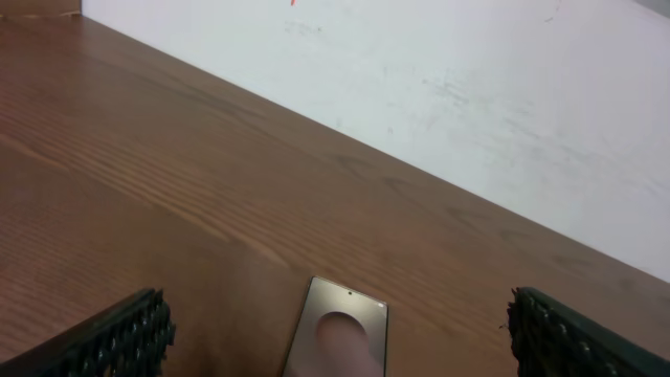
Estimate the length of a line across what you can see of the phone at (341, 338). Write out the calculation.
True size ≈ 7.5 cm
Edges: (297, 325), (385, 352)
Apparent size = √((385 - 297)² + (352 - 325)²) = 92 px
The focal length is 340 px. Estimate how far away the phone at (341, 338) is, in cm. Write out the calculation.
Distance = focal length × true size / apparent size = 340 × 7.5 / 92 = 27.7 cm
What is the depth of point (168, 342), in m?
0.090
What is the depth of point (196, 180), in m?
0.363
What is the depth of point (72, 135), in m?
0.343
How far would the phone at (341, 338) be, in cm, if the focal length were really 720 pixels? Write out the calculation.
Distance = focal length × true size / apparent size = 720 × 7.5 / 92 = 58.7 cm
